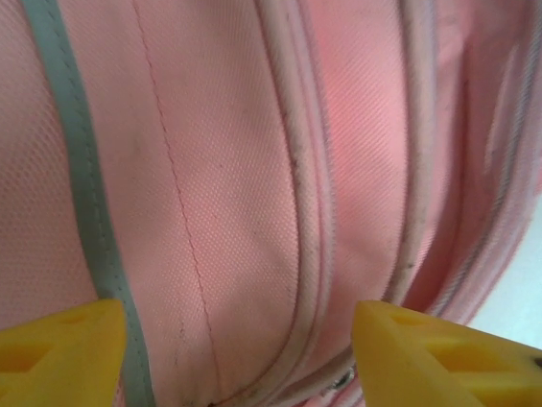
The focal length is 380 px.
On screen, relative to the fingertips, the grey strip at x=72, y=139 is higher.
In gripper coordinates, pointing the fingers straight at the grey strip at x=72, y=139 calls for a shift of 4 cm left and 4 cm up.
